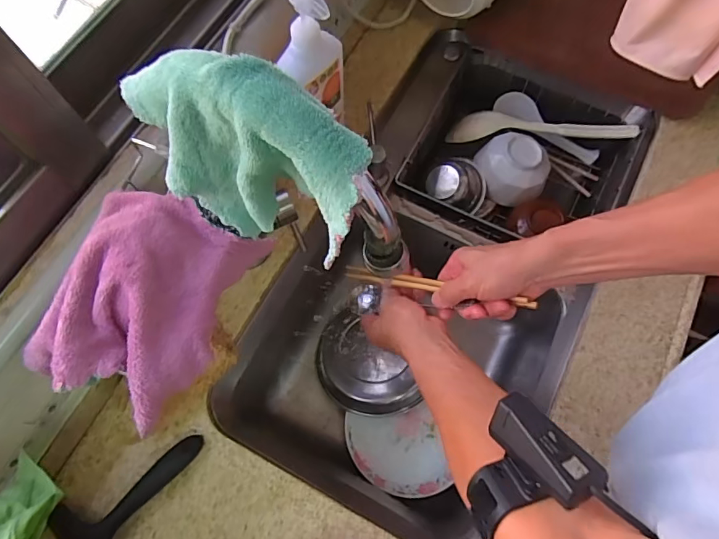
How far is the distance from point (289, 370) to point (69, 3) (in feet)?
2.021

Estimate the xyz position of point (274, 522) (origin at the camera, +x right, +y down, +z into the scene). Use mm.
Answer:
(-93, 277, 504)

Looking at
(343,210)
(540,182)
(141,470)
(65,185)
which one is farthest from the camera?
(540,182)

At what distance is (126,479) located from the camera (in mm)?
517

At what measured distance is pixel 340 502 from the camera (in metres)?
0.520

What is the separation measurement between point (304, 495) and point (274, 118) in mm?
428

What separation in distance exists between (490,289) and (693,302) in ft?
1.080

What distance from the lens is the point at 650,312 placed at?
58.6 centimetres

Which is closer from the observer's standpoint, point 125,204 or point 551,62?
point 125,204

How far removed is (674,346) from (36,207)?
0.709 meters

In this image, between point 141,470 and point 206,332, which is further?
point 141,470

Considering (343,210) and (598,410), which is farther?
(598,410)

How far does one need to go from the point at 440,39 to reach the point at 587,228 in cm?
48.8

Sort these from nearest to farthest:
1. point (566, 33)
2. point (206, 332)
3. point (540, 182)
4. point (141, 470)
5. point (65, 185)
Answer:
point (206, 332)
point (65, 185)
point (141, 470)
point (566, 33)
point (540, 182)

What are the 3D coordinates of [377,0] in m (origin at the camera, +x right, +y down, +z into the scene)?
(0.029, -0.440, 0.754)

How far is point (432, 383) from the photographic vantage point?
41.8cm

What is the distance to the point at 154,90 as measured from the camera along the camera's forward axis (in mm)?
285

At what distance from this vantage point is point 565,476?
0.270 meters

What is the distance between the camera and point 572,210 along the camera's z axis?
2.555 ft

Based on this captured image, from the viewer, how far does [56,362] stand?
33.6 cm

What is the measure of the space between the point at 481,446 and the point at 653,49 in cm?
50.6

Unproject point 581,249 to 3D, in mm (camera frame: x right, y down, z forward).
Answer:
(198, -18, 413)

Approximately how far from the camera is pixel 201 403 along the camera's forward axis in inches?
21.35
